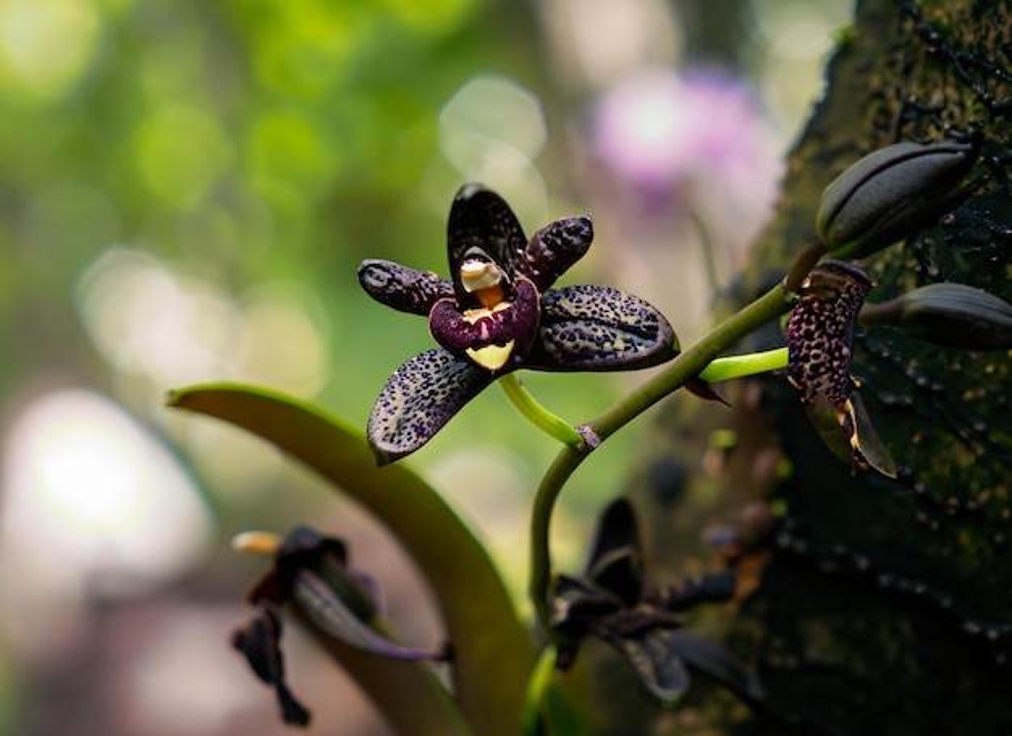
Input: The length of the speckled petal at (833, 364) is what (inches)?
Output: 1.0
Input: How long is it, the flower bud at (891, 194) (inches)?
Output: 0.8
Input: What's the grasp width for the flower bud at (891, 194) (inches)?
Output: 0.4
Input: How much jaw opening does the withered flower at (644, 615) require (inches)?
Output: 1.3
Input: The green stem at (624, 418) or the withered flower at (644, 615), which one's closer?
Output: green stem
